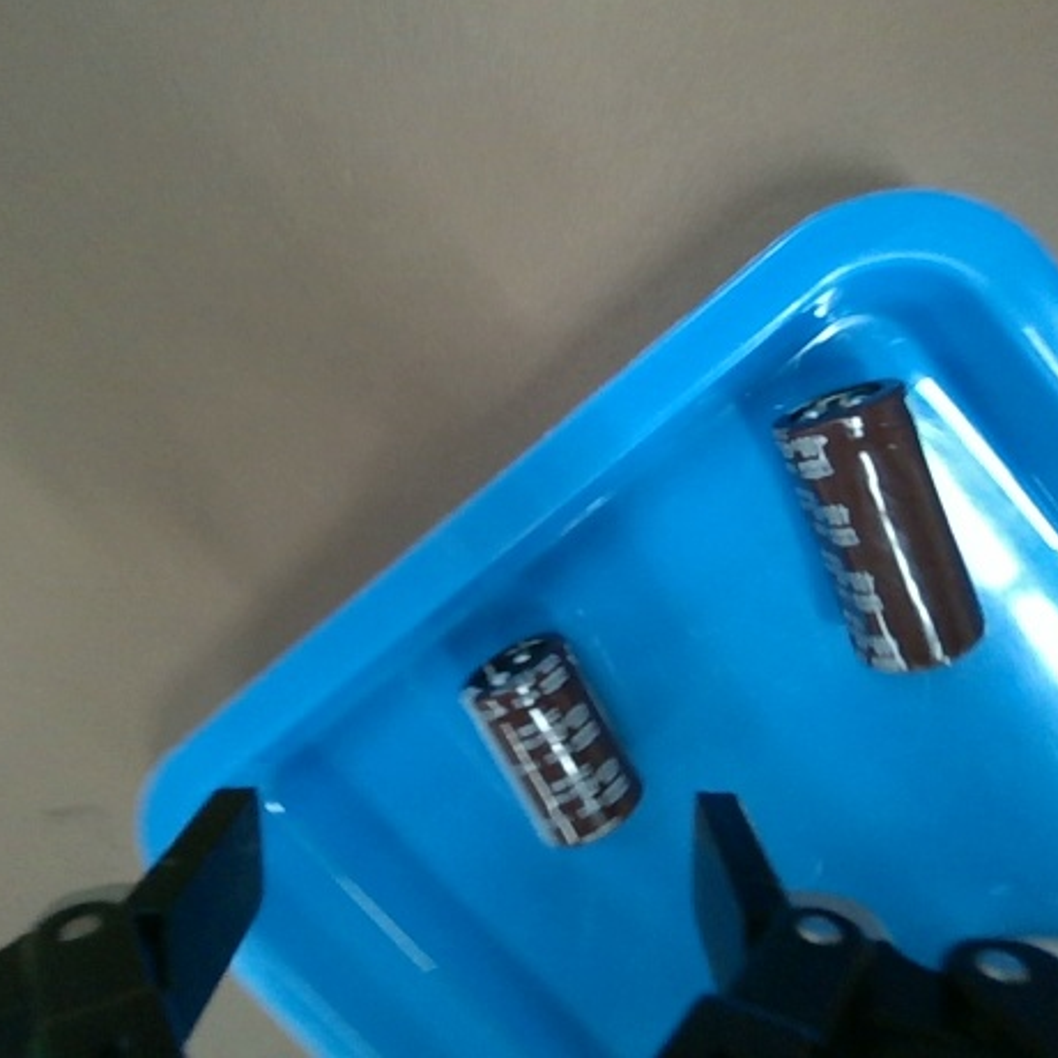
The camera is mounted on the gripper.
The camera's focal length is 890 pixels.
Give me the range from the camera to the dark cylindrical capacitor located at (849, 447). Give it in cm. about 19.1 cm
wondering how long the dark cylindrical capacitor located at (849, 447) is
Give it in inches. about 2.5 in
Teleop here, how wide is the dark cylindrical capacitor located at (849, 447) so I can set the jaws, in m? about 0.027 m
